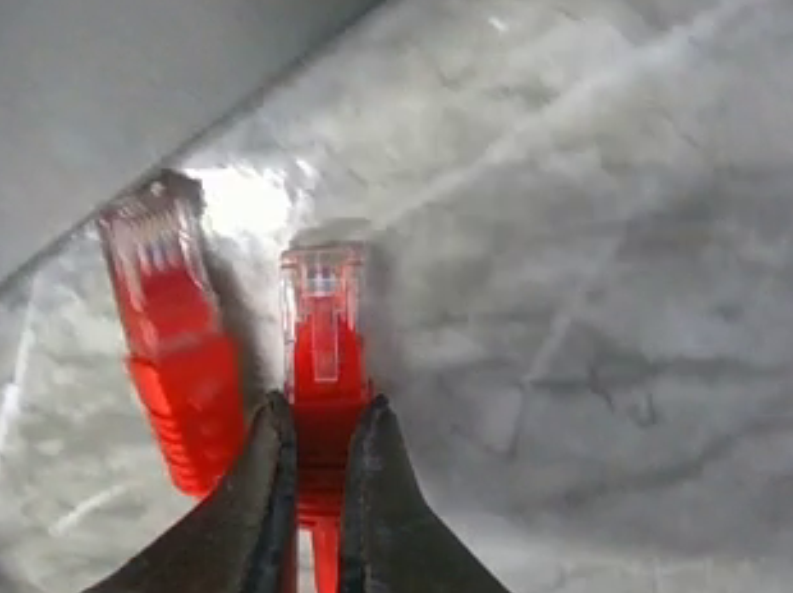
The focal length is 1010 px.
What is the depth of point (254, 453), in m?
0.12
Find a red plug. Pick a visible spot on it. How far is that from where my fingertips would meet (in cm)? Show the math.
Where the fingertips would meet: at (328, 432), depth ≈ 14.9 cm
Red plug: at (182, 351), depth ≈ 14.3 cm
Ahead = object depth − fingertip depth = 14.3 − 14.9 = -0.6 cm
Right of the fingertips ≈ -2.1 cm
Down from the fingertips ≈ -1.2 cm
Distance = √(ahead² + right² + down²) = √((-0.6)² + (-2.1)² + (-1.2)²) = 2.5 cm
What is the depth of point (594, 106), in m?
0.13
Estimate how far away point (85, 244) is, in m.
0.15
